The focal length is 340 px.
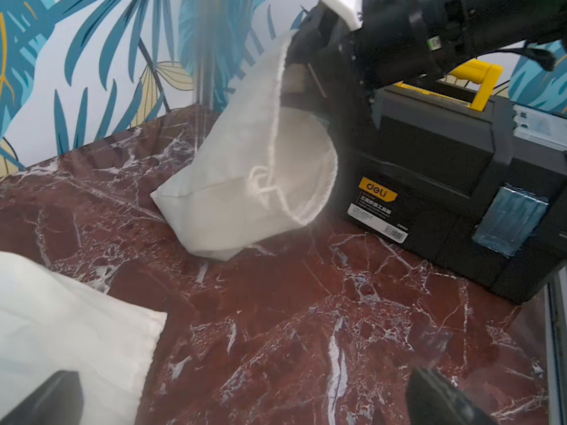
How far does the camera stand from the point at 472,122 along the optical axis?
0.444m

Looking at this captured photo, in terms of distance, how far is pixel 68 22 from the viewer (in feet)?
1.588

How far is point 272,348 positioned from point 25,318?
0.745ft

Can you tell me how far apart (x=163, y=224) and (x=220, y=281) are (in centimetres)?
12.0

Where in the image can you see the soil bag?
[244,169]

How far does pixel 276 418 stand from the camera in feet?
1.044

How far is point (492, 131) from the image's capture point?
43.3 cm

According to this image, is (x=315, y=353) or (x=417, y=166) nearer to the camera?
(x=315, y=353)

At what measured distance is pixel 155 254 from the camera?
42.4 cm

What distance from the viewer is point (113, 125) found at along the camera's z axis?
0.634 m

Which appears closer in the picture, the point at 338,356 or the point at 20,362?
the point at 20,362

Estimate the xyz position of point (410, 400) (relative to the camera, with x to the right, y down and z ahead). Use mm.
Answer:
(34, 48, 104)

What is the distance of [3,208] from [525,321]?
688 millimetres

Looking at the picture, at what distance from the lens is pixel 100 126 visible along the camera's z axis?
608mm

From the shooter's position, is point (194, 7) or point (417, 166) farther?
point (194, 7)

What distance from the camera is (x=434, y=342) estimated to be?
418mm

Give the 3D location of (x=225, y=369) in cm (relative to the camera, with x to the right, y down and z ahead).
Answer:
(-5.9, 14.2, 34.0)

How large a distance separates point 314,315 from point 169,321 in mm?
163
